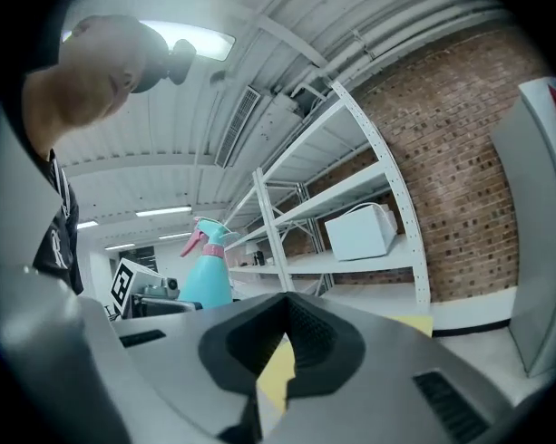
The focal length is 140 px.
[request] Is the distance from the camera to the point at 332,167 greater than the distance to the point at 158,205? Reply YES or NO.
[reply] NO
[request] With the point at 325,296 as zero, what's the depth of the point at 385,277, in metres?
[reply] about -0.22 meters
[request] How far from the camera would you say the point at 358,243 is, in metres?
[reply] about 0.64 meters
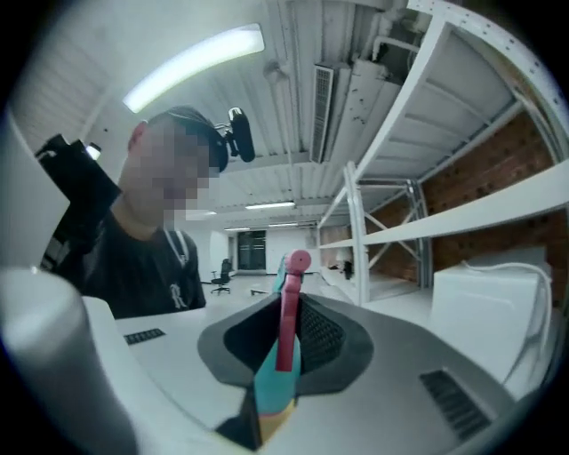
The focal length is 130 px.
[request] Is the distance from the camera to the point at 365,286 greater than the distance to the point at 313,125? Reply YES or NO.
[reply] NO
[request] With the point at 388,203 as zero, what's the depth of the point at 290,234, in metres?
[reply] about 4.75 meters
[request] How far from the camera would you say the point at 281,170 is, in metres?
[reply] about 2.50 meters
